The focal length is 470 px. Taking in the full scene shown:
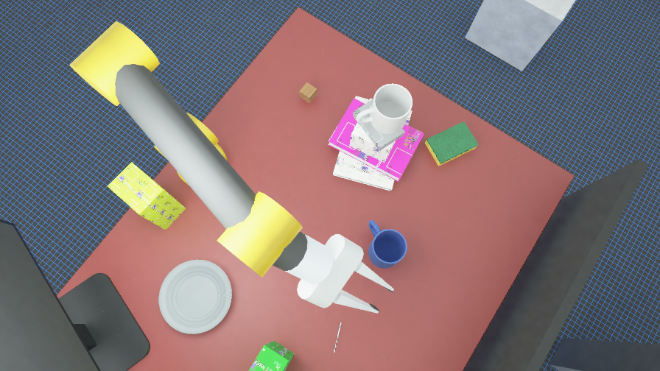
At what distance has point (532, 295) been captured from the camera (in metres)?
1.068

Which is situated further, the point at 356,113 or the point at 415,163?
the point at 415,163

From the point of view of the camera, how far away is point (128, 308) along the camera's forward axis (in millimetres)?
1053

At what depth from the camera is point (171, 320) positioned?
3.387ft

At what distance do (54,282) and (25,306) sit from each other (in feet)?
4.180

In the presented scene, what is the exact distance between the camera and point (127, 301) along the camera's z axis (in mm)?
1059

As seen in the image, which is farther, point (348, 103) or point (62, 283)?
point (62, 283)

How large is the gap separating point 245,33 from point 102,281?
61.52 inches

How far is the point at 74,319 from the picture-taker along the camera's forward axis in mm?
1037

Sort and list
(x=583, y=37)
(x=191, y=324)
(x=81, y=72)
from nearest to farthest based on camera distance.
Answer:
(x=81, y=72)
(x=191, y=324)
(x=583, y=37)

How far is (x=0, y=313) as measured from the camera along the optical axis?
2.506ft

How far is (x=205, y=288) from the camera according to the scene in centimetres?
106.5

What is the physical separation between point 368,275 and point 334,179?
0.343 metres

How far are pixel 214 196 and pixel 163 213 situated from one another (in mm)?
382

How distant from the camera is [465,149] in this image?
3.756ft

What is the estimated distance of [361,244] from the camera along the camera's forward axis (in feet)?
3.618

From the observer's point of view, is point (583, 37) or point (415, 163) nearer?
point (415, 163)

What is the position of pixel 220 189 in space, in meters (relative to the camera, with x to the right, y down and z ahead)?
(-0.163, 0.006, 0.706)

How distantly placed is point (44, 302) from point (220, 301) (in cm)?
33.9

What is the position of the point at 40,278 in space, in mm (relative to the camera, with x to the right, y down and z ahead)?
(-588, 190, 964)

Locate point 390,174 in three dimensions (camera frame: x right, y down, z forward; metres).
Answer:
(0.143, -0.027, 1.112)

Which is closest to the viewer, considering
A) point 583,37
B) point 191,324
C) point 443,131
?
point 191,324

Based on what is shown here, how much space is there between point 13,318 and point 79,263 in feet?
4.277
